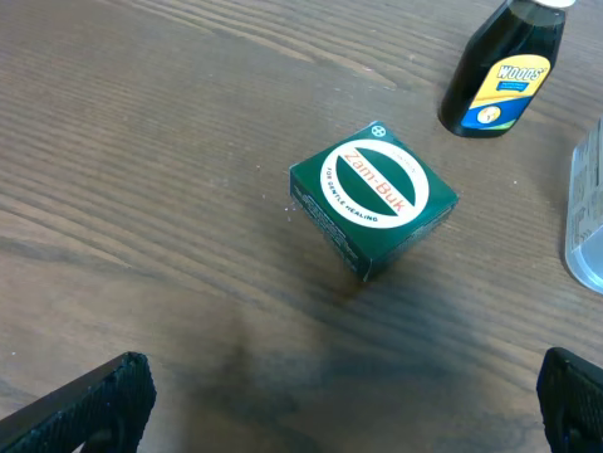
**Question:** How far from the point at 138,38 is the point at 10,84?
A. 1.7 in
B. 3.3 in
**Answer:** B. 3.3 in

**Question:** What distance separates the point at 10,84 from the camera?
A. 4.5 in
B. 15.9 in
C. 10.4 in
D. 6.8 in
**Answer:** C. 10.4 in

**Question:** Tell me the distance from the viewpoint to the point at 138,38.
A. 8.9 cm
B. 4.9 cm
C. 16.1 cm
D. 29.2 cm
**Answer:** D. 29.2 cm

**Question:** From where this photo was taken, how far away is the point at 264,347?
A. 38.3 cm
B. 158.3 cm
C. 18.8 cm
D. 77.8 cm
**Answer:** C. 18.8 cm

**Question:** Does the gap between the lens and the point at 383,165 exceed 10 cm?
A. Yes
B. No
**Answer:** A. Yes

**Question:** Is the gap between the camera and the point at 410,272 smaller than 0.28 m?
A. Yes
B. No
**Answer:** A. Yes

